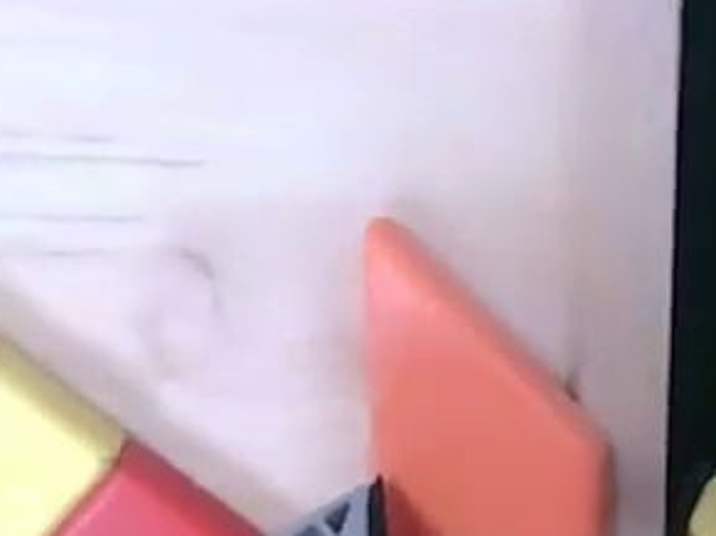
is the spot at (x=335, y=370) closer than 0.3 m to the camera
yep
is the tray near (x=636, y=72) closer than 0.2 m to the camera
yep
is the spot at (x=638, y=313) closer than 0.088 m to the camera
nope
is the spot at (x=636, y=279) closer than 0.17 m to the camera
yep
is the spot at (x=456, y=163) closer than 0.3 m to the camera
yep
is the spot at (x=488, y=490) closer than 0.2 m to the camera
yep
